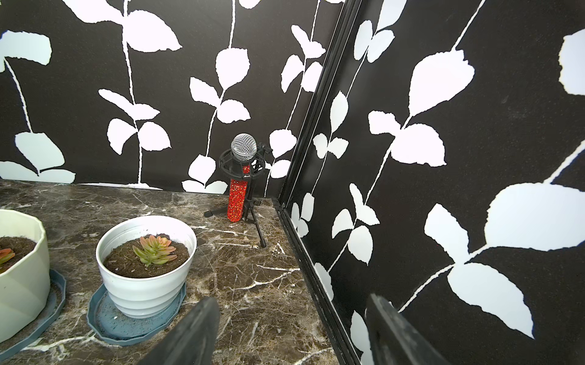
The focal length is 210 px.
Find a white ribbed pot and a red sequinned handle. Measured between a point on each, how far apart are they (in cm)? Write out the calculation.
White ribbed pot: pixel (141, 297), depth ≈ 29.0 cm
Red sequinned handle: pixel (236, 203), depth ≈ 50.6 cm
Gap across the image ≈ 13.5 cm
Depth gap = 50.6 - 29.0 = 21.6 cm
Total distance = sqrt(gap across the image^2 + depth gap^2) = sqrt(13.5^2 + 21.6^2) = 25.5 cm
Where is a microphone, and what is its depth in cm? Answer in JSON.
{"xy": [244, 147], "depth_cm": 40.8}
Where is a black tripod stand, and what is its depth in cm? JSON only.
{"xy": [232, 166], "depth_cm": 42.9}
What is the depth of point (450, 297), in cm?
31.5
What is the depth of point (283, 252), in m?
0.568
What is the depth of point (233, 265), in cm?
48.1
